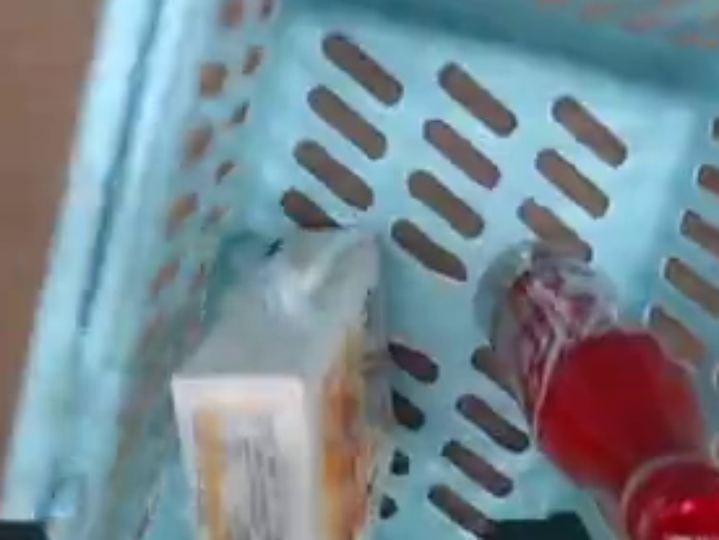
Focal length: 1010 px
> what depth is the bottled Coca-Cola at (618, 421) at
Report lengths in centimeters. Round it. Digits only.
28
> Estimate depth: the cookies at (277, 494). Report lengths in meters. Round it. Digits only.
0.24
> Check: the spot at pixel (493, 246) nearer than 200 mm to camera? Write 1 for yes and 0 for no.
0
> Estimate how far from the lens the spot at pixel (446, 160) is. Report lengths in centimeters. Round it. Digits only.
40
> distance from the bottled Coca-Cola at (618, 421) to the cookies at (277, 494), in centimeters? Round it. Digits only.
10
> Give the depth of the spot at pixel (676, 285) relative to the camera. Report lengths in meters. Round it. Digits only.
0.39
